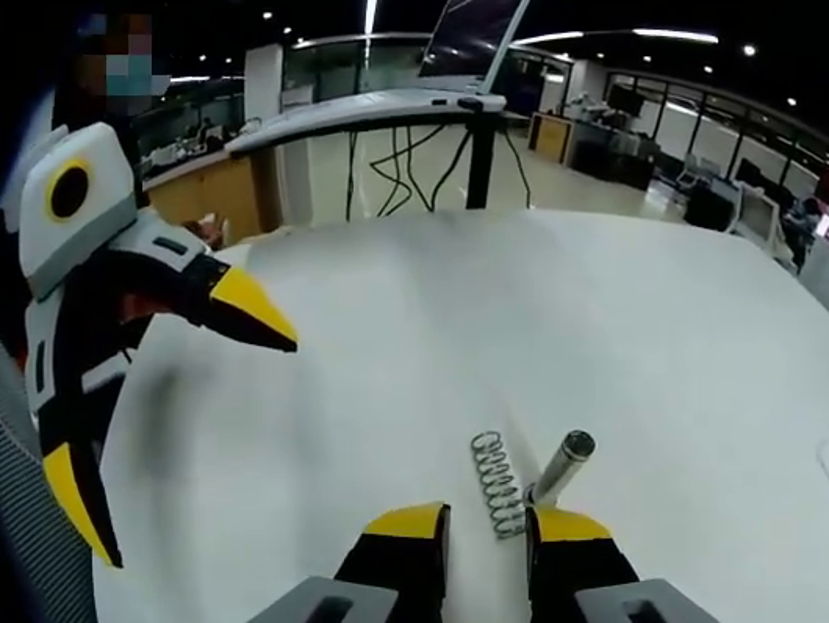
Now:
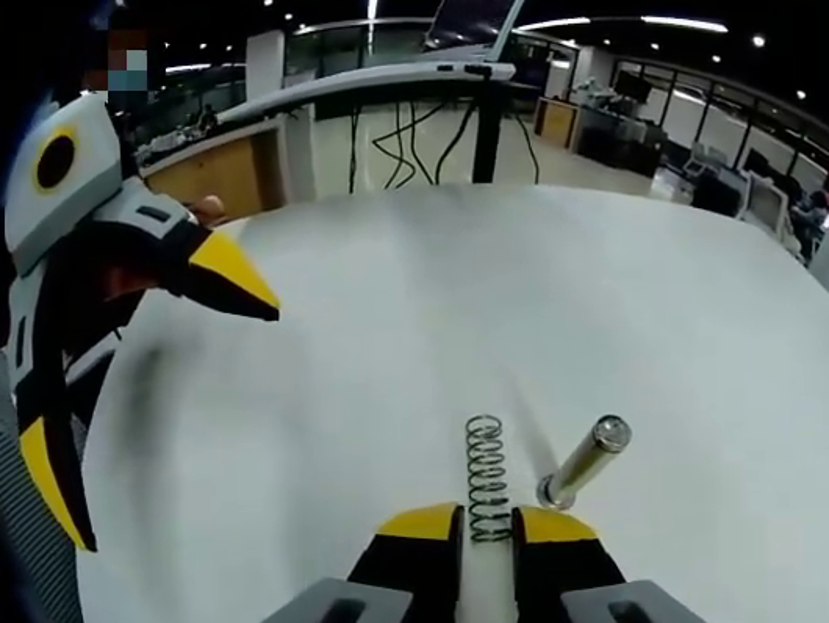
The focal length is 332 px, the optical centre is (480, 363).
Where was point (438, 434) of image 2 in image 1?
[437, 450]
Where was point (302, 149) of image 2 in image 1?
[300, 163]
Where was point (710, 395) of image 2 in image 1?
[691, 409]
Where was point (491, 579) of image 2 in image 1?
[485, 577]
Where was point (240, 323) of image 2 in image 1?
[255, 350]
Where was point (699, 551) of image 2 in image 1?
[678, 553]
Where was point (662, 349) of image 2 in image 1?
[644, 368]
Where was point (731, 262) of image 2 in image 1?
[718, 277]
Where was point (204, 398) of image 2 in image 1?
[220, 417]
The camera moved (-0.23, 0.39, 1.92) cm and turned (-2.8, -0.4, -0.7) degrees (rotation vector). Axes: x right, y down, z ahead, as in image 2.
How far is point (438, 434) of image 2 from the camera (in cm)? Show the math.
Match in image 1: (437, 450)
Lens distortion: small
Corrected for the turn = (437, 450) rotated by (2.8, 0.4, 0.7) degrees = (439, 432)
Shift in y = 432 − 434 = -2 px, too small to triangulate
Depth ≈ 14.6 cm
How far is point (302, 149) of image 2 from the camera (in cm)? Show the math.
Match in image 1: (300, 163)
Lens distortion: too large to triangulate
Depth ≈ 159.3 cm
